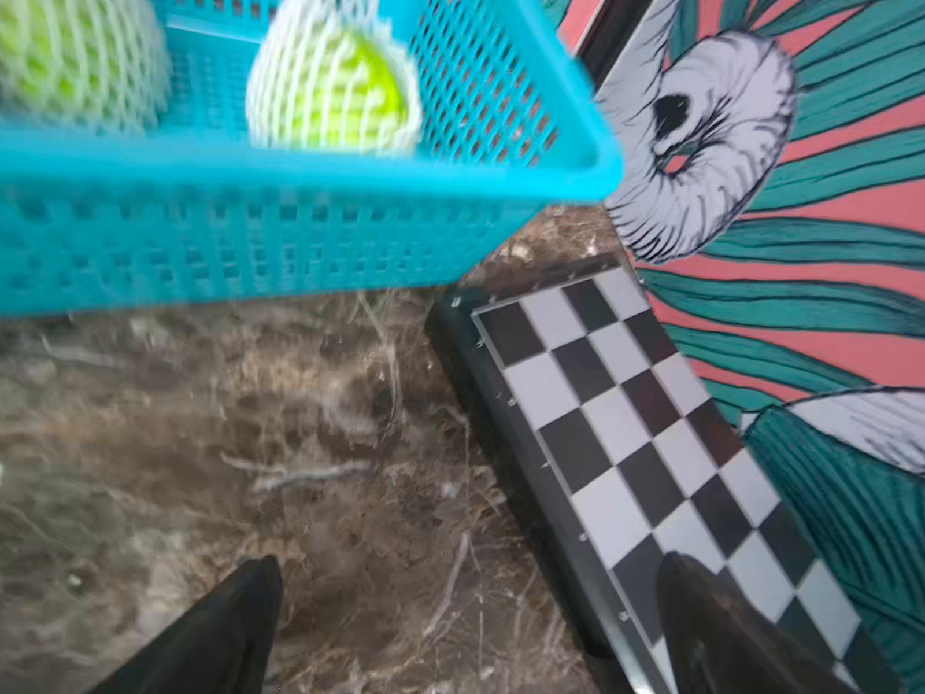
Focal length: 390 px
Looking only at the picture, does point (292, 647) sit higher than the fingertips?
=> No.
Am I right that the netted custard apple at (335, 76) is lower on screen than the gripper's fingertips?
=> No.
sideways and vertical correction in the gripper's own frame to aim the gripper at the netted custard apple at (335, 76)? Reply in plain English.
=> Move 6.0 cm to the left and 11.6 cm up.
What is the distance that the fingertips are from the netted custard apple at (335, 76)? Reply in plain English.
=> 19.9 cm away.
